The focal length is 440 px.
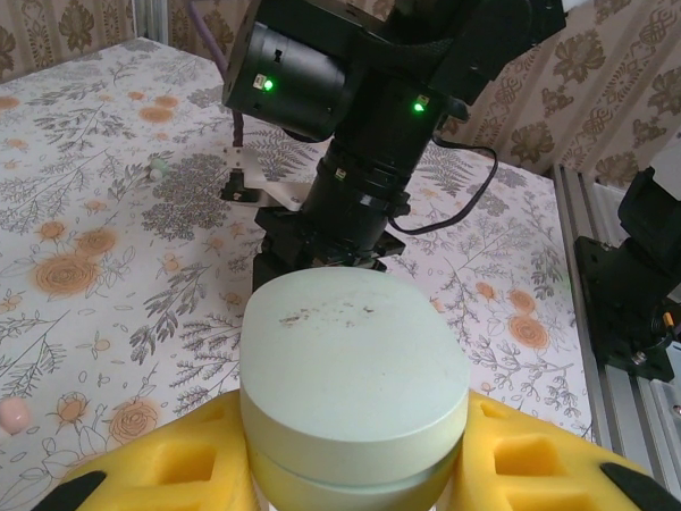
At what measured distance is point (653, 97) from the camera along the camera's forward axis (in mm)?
622

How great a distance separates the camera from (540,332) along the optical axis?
41.6cm

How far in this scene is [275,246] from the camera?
0.921ft

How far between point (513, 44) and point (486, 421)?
203 millimetres

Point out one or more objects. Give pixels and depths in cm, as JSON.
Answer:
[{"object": "pinkish earbud", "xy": [13, 412], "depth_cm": 25.1}, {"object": "pale green oval charging case", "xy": [353, 385], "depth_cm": 6.6}]

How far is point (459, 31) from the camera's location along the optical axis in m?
0.208

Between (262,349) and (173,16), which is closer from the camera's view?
(262,349)

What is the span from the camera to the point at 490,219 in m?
0.544

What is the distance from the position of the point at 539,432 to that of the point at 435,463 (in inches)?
0.73

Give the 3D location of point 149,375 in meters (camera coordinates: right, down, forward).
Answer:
(-0.130, 0.081, 0.299)

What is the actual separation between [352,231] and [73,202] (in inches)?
11.24

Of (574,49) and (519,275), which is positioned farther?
(574,49)

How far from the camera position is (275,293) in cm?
8.7

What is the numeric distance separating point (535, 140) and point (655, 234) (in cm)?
35.5

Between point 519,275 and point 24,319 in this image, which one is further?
point 519,275

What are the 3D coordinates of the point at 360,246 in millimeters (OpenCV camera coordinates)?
(13, -5, 286)

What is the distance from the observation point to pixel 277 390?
0.066 m

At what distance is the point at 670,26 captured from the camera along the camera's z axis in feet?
1.876
